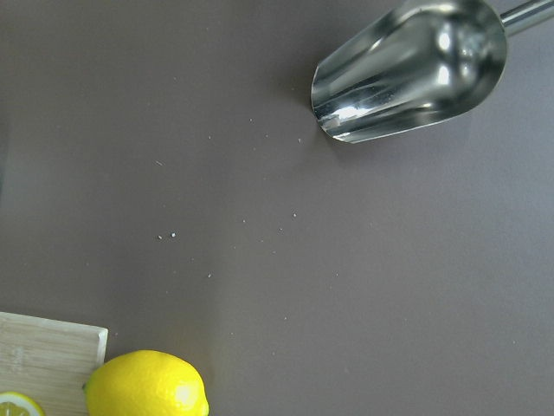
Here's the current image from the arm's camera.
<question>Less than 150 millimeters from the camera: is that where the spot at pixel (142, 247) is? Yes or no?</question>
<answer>No</answer>
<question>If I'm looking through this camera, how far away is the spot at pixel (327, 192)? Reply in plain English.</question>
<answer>I'd estimate 346 millimeters.</answer>
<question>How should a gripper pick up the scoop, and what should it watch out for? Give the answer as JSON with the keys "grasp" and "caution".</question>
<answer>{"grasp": "Close on the handle at the upper right", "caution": "The smooth metal may slip, so hold it firmly and keep it level if it is carrying anything"}</answer>
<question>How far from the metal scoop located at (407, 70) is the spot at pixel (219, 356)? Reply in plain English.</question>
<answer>About 286 millimeters.</answer>
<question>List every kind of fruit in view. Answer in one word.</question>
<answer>Lemon</answer>
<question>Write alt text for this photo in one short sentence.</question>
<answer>A shiny metal scoop lies on a dark grey surface, with a whole lemon and a cut lemon by a pale wooden board at the lower left.</answer>
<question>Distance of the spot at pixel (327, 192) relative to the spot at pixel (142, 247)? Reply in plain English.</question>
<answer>My estimate is 165 millimeters.</answer>
